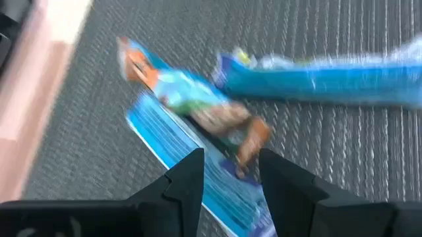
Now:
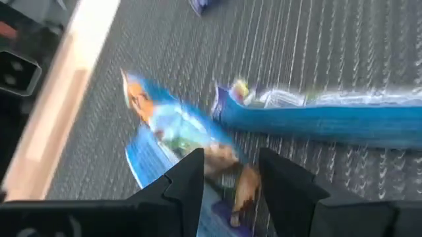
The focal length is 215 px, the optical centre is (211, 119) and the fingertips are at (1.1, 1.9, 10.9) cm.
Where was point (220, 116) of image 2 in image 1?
[224, 82]
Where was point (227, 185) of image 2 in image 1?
[234, 141]
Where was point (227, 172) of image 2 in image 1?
[234, 129]
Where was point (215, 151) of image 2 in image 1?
[227, 110]
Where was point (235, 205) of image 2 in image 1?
[239, 161]
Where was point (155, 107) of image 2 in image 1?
[160, 74]
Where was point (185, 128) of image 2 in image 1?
[193, 92]
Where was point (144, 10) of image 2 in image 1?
out of view
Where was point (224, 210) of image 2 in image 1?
[230, 167]
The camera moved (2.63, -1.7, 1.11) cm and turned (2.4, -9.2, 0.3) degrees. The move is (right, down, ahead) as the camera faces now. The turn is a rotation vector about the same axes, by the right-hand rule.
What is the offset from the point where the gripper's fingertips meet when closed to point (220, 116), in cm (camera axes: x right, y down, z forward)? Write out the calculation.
Match in image 1: (224, 82)
Lens distortion: small
With the camera's turn undone = (224, 82) rotated by (-2.4, 9.2, -0.3) degrees = (259, 90)
Disparity in x = 259 - 220 = 39 px
Pixels from centre = 259 - 211 = 48 px
Depth = (focal length × move right - pixels from centre × move ahead) / disparity = (215 × 2.63 - 48 × 1.11) / 39 = (565.45 - 53.28) / 39 = 512.17 / 39 = 13.1 cm
Right of the camera = (x - centre x) × depth / focal length = (220 - 211) × 13.1 / 215 = 0.5 cm
Down from the camera = (y - centre y) × depth / focal length = (116 - 119) × 13.1 / 215 = -0.2 cm
From the fingertips = (right, down, depth) - fingertips = (0.5, -0.2, 13.1) - (1.1, 1.9, 10.9) = (-0.6, -2.1, 2.2) cm
Between the fingers? no
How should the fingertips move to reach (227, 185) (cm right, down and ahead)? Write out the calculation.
Match in image 1: (234, 141)
Lens distortion: small
With the camera's turn undone = (234, 141) rotated by (-2.4, 9.2, -0.3) degrees = (270, 151)
Disparity in x = 270 - 227 = 43 px
Pixels from centre = 270 - 211 = 59 px
Depth = (focal length × move right - pixels from centre × move ahead) / disparity = (215 × 2.63 - 59 × 1.11) / 43 = (565.45 - 65.49) / 43 = 499.96 / 43 = 11.6 cm
Right of the camera = (x - centre x) × depth / focal length = (227 - 211) × 11.6 / 215 = 0.9 cm
Down from the camera = (y - centre y) × depth / focal length = (185 - 119) × 11.6 / 215 = 3.6 cm
From the fingertips = (right, down, depth) - fingertips = (0.9, 3.6, 11.6) - (1.1, 1.9, 10.9) = (-0.2, 1.7, 0.7) cm
Between the fingers? no
